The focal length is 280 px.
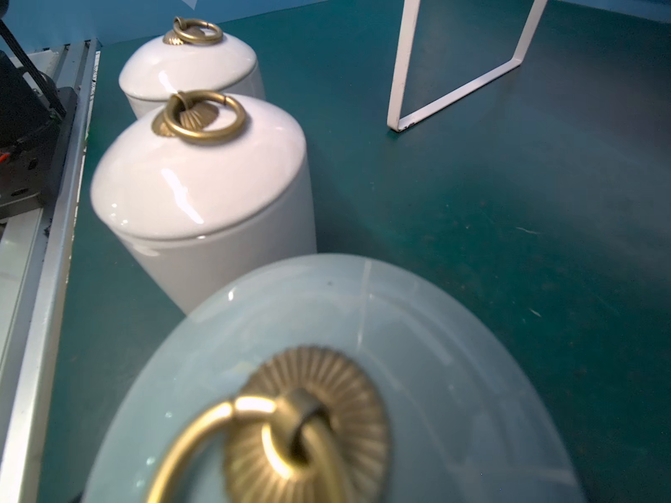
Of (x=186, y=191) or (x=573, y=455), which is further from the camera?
(x=573, y=455)

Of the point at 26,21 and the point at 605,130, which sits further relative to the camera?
the point at 26,21

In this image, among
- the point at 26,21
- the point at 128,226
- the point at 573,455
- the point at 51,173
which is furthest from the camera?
the point at 26,21

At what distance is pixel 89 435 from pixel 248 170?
0.128 m

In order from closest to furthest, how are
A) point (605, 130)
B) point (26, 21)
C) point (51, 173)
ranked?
point (51, 173) < point (605, 130) < point (26, 21)

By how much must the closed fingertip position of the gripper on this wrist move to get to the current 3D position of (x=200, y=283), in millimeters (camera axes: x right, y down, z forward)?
(-43, -35, 1)

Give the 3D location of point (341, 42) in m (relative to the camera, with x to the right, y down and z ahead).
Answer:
(0.008, -0.287, 0.403)

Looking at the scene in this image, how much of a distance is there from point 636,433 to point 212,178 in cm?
18.5

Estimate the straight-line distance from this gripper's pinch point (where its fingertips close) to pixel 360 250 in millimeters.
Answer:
95

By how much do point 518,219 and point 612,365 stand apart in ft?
0.286

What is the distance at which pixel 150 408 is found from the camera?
6.8 cm

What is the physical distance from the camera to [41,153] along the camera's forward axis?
22.0 centimetres

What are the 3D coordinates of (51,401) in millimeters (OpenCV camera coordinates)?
(-131, 64, 124)

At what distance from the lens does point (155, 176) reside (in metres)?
0.085

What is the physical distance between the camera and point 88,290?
159 millimetres

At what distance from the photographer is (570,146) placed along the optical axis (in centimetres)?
24.2

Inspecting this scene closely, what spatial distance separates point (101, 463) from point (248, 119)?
0.097 m

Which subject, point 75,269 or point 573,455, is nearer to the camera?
point 573,455

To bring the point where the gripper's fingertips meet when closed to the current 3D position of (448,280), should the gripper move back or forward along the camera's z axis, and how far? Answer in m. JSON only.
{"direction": "forward", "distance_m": 0.067}

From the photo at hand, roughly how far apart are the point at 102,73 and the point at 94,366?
40.6 cm

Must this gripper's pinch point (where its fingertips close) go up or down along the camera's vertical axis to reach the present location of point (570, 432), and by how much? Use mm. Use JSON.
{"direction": "down", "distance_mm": 22}

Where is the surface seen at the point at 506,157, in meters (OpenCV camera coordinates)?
(0.137, -0.071, 0.234)

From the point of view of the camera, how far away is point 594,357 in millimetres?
142

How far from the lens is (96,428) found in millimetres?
119

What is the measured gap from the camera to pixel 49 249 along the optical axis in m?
0.176

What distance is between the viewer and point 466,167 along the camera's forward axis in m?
0.227

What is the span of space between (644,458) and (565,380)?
30 mm
